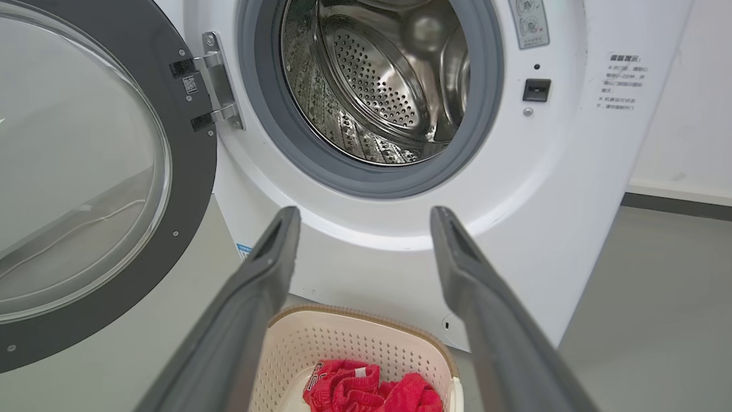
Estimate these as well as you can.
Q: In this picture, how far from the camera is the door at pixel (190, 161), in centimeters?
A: 47.0 cm
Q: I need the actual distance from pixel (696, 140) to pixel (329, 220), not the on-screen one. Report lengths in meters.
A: 0.881 m
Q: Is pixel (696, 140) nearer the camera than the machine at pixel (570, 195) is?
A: No
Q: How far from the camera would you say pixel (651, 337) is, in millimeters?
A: 617 mm
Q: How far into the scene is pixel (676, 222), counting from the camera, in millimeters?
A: 847 mm
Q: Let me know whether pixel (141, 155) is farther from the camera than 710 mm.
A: No
